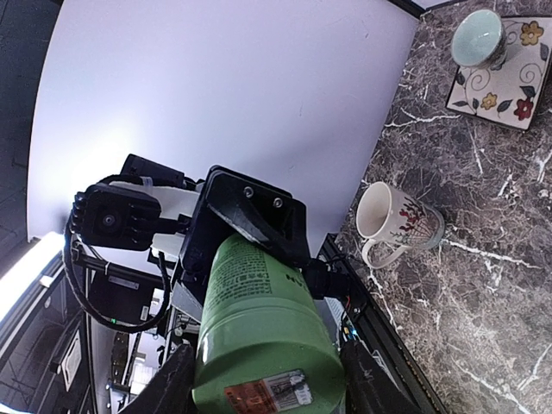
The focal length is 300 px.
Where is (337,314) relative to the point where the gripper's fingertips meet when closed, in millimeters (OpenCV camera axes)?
(172, 211, 590)

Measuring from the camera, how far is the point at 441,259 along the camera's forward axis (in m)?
0.436

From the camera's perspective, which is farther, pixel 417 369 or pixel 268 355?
pixel 417 369

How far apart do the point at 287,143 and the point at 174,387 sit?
0.720 meters

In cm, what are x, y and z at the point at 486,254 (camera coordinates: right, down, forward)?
(32.1, 6.8, 34.9)

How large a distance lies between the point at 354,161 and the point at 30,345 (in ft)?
18.395

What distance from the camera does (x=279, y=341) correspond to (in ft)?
0.242

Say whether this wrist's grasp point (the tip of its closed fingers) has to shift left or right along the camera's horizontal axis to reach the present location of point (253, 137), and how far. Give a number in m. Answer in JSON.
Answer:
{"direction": "left", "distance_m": 0.037}

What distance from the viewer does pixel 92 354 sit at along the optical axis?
205.84 inches

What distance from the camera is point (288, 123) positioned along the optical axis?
73.2 centimetres

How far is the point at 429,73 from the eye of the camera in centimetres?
56.4

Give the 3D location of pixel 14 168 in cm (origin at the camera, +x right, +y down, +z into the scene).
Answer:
(-263.2, -40.4, 226.6)

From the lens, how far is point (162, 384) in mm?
66

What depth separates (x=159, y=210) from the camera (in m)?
0.174

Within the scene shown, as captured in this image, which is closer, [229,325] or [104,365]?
[229,325]

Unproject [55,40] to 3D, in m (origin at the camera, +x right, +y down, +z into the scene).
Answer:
(-0.558, -0.438, 0.552)

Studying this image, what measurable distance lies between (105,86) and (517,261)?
897 mm

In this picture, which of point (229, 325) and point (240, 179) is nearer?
point (229, 325)

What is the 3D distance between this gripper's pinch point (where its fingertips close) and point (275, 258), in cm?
4.9

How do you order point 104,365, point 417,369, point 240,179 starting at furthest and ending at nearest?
point 104,365 → point 417,369 → point 240,179

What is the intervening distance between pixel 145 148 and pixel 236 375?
728 millimetres

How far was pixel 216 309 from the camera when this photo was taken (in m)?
0.100

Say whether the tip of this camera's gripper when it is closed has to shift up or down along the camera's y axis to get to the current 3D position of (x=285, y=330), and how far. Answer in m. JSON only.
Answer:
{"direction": "up", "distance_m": 0.017}

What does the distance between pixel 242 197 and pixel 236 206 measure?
0.40 inches

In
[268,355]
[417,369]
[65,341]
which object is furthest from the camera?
[65,341]

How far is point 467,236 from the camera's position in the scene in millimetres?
393
